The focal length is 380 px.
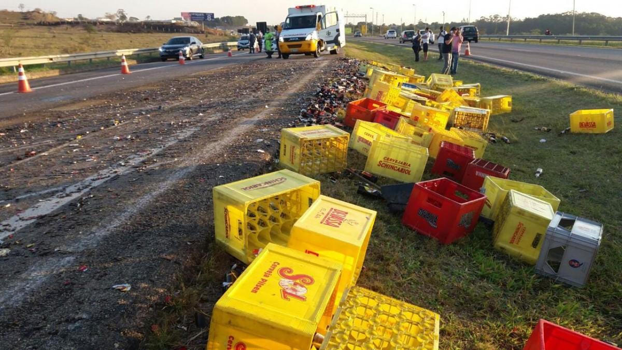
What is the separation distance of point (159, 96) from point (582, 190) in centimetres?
895

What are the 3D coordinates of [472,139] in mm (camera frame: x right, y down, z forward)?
(2424, -529, 5652)

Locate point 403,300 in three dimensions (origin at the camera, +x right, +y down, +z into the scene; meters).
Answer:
(0.71, 0.96, 2.89)

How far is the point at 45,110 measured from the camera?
7.81m

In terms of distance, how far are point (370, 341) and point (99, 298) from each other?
1.80 m

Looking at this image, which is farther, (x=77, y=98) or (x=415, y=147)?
(x=77, y=98)

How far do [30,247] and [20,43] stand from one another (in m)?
33.5

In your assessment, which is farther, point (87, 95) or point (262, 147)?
point (87, 95)

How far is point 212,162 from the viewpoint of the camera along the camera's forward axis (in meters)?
4.94

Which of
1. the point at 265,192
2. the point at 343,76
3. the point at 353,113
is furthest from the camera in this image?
the point at 343,76

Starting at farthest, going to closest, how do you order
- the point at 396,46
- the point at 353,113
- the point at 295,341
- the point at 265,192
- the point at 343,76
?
1. the point at 396,46
2. the point at 343,76
3. the point at 353,113
4. the point at 265,192
5. the point at 295,341

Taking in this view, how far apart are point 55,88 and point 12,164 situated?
7360 mm

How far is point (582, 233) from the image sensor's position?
10.3ft

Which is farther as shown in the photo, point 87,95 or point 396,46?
point 396,46

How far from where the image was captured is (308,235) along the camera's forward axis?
2553 millimetres

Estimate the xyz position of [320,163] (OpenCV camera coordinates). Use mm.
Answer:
(122, -152, 4793)

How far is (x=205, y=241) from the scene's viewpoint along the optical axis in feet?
10.7

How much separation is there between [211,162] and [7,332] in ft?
9.81

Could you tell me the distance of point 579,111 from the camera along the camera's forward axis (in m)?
6.79

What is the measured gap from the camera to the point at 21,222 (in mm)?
3412

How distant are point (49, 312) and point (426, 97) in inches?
305

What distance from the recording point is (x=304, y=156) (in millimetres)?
4625

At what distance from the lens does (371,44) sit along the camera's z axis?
3891 cm
